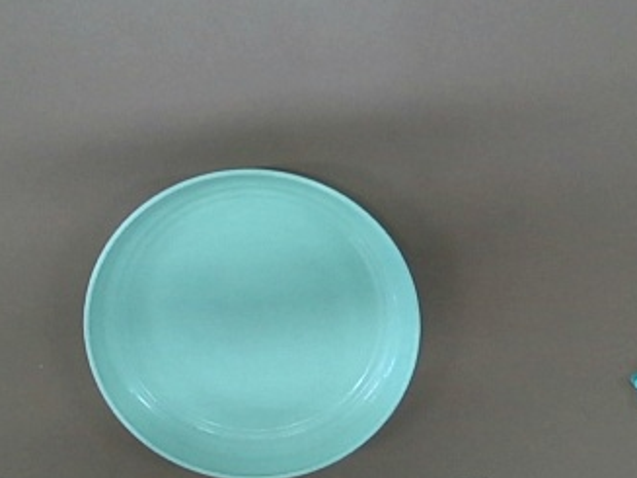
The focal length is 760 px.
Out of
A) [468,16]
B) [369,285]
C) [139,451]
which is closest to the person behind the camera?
[468,16]

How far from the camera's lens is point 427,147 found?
44.5 cm

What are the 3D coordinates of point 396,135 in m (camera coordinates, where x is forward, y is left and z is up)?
(0.442, -0.045, 0.061)

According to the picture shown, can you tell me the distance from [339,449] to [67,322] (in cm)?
18.7

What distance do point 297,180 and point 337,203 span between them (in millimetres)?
28

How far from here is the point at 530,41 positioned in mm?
431

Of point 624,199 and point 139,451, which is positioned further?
point 139,451

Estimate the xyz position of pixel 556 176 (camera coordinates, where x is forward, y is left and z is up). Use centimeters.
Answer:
(45.3, -14.1, 3.7)

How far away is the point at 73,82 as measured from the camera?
1.397 feet

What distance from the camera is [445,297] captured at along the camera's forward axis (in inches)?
18.58

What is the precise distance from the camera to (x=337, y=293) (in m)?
0.462

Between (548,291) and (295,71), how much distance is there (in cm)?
20.6

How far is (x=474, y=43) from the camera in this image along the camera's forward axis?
430mm

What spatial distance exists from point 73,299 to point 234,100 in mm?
159

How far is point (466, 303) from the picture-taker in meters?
0.474

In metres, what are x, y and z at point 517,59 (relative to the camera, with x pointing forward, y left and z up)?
(0.433, -0.113, 0.103)

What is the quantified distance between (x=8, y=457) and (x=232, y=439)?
15.1 cm

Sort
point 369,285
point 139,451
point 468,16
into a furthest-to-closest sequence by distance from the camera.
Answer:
point 139,451, point 369,285, point 468,16

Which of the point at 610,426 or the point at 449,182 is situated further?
the point at 610,426

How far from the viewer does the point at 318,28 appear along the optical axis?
0.423m

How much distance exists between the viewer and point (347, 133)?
0.441m

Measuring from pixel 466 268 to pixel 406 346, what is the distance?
0.061m

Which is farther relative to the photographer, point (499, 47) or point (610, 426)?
point (610, 426)
